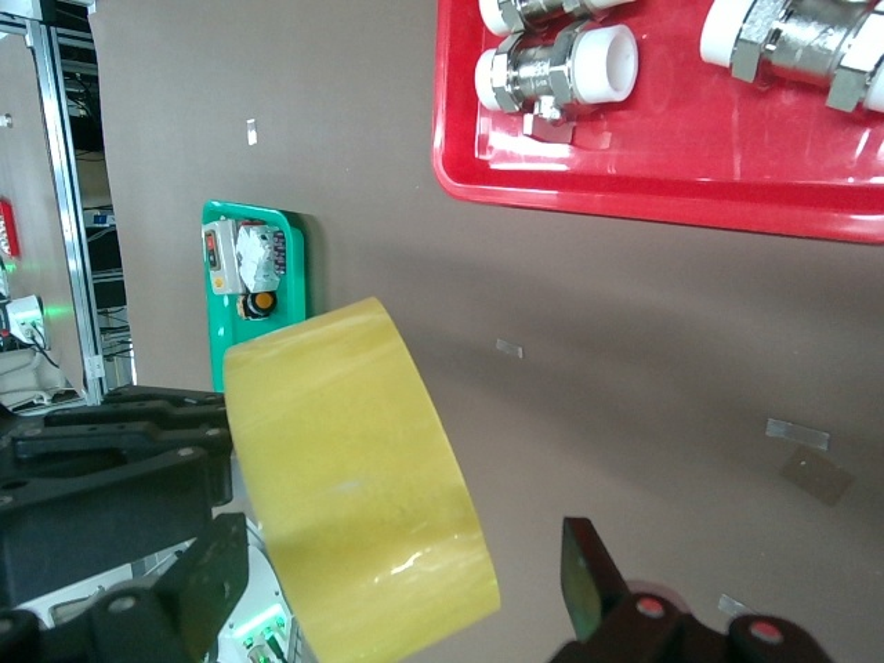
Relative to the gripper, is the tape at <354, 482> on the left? yes
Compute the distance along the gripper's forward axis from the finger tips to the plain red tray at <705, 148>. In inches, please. That'd be 6.4in.
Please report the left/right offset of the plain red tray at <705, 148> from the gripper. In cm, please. About 16.4cm to the right, I think.
